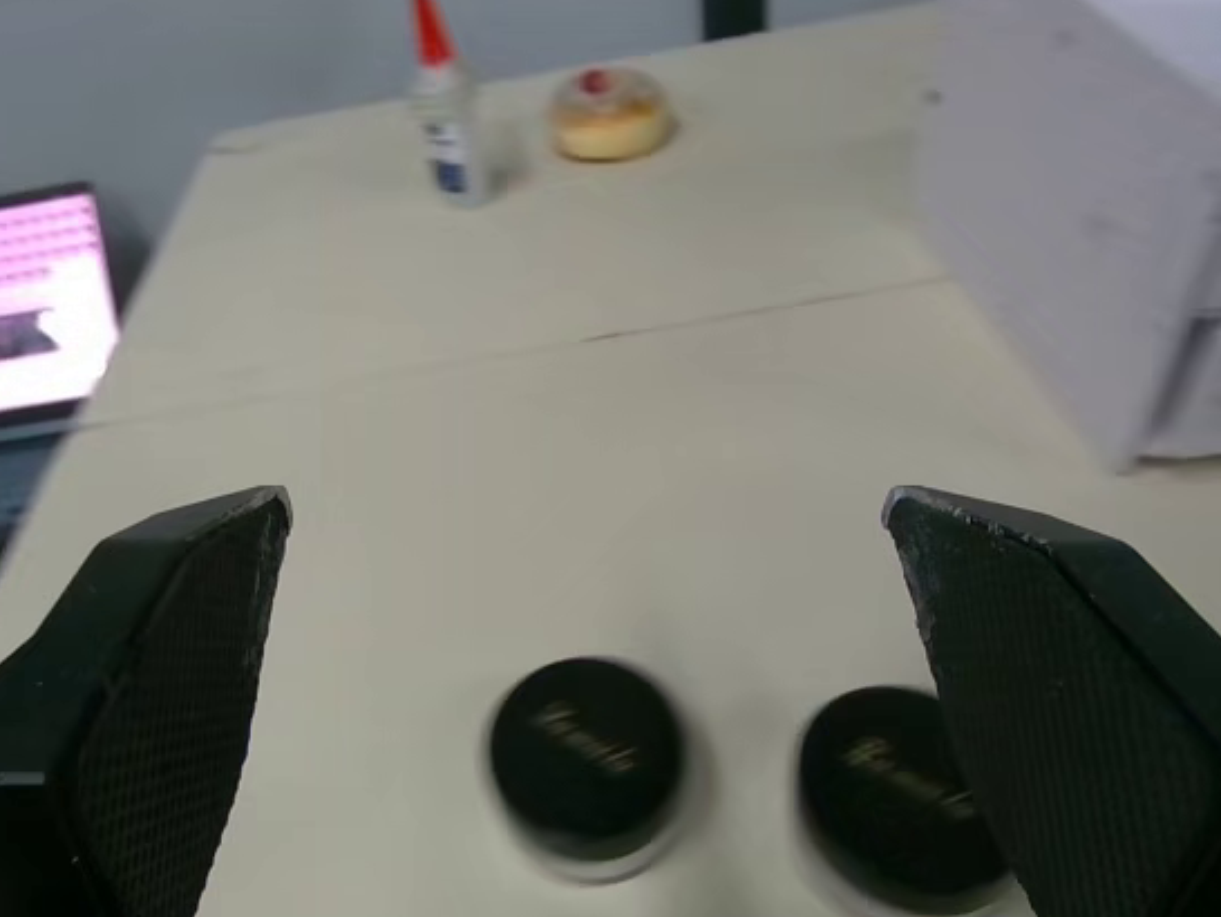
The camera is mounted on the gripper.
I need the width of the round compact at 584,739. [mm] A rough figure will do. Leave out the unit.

49

